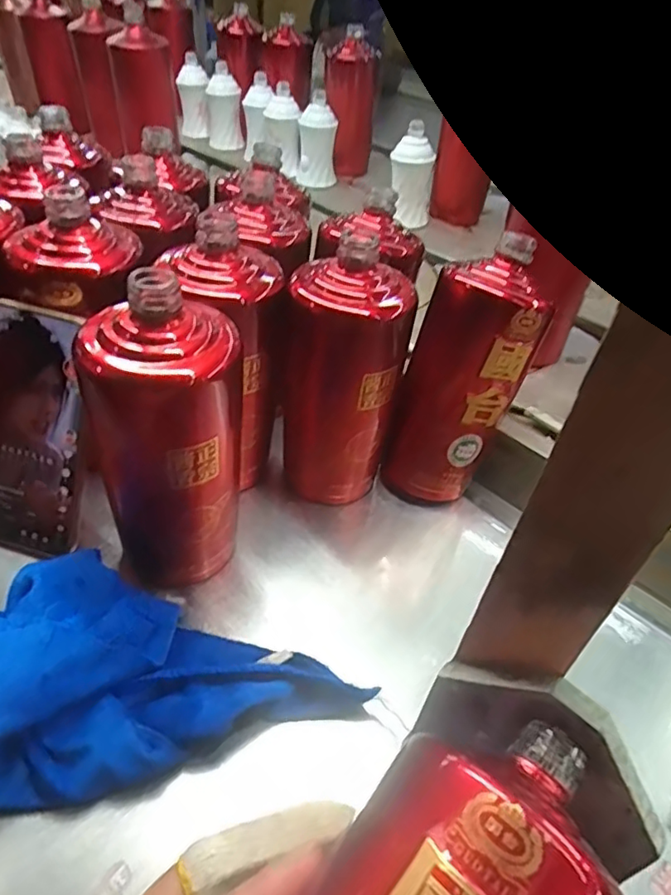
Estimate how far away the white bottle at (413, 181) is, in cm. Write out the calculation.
Edges: (413, 119), (412, 230)
Physical size: about 13.6 cm
Size in pixels = sqrt((413 - 412)^2 + (230 - 119)^2) = 111 px
Focal length: about 570 px
Distance = focal length * physical size / size in pixels = 570 * 13.6 / 111 = 69.8 cm
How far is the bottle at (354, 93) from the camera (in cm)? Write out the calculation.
Edges: (353, 25), (344, 179)
Physical size: about 22.8 cm
Size in pixels = sqrt((353 - 344)^2 + (179 - 25)^2) = 154 px
Distance = focal length * physical size / size in pixels = 570 * 22.8 / 154 = 84.4 cm
